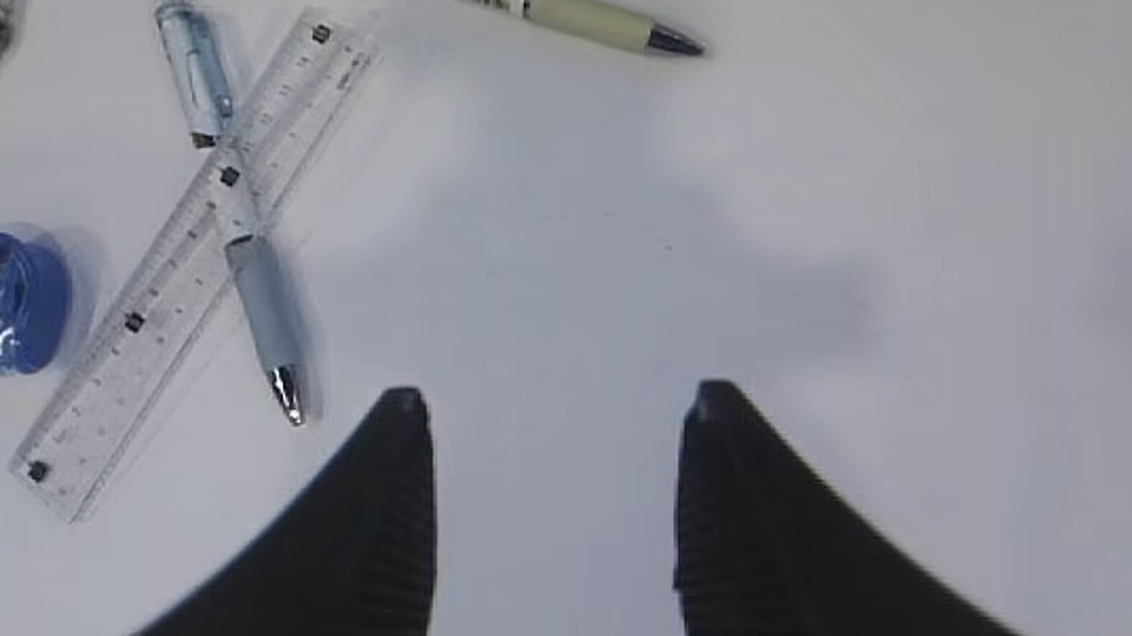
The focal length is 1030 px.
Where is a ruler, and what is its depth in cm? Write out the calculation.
Pixel: (72, 453)
Opposite edges: (43, 497), (347, 30)
Span in pixels = √((347 − 43)² + (497 − 30)²) = 557 px
Physical span ≈ 16.2 cm
Distance from the camera = focal length × physical span / span in pixels = 1030 × 16.2 / 557 = 30.0 cm
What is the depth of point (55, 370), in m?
0.306
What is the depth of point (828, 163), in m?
0.293
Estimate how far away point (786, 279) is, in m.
0.285
